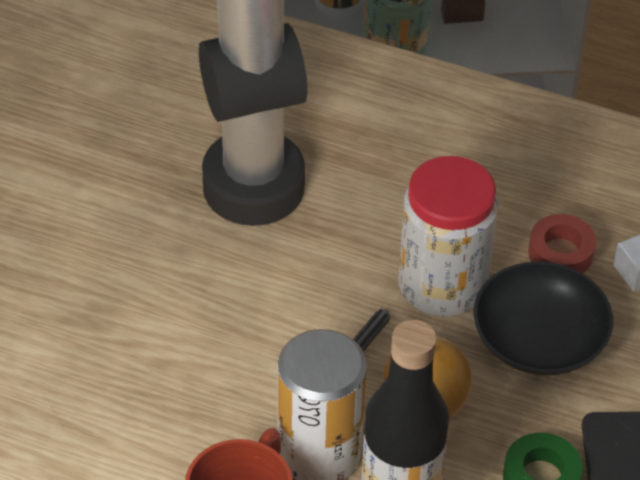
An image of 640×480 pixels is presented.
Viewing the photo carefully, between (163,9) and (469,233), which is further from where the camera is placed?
(163,9)

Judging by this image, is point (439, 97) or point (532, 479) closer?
point (532, 479)

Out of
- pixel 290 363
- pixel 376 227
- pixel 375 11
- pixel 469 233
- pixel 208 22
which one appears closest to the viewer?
pixel 290 363

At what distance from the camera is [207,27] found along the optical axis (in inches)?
76.57

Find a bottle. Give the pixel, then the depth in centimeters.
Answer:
(407,412), 146.4 centimeters

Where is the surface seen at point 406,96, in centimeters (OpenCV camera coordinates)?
(7.8, -13.0, 189.3)

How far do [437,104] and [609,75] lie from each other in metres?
1.393

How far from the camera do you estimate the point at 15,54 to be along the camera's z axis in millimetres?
1918

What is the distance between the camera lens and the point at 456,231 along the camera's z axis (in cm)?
164.8

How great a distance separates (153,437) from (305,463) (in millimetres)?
132

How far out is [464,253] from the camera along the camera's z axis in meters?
1.665

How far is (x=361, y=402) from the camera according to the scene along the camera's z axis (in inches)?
61.67

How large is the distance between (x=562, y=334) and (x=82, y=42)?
1.761 ft

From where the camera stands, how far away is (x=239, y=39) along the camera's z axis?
64.87 inches

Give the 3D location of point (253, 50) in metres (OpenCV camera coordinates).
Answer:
(-0.053, -0.150, 1.654)

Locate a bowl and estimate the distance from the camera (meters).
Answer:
[543, 318], 1.728 meters

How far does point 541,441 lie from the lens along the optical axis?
163.1 cm

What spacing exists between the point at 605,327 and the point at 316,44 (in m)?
0.416

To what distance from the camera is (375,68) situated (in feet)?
6.282
